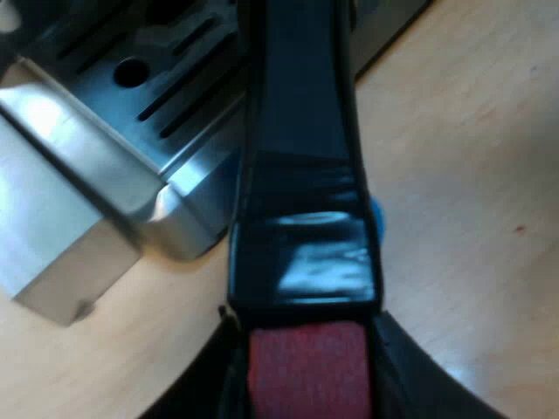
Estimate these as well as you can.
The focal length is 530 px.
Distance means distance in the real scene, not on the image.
the spot at pixel (433, 285) / the spot at pixel (502, 32) distance: 16.6 centimetres.
the spot at pixel (3, 264) distance from the spot at pixel (443, 211): 21.0 centimetres.
additional distance the spot at pixel (3, 264) beyond the spot at pixel (362, 397): 14.4 centimetres.
camera depth of the spot at pixel (502, 32): 31.9 centimetres.
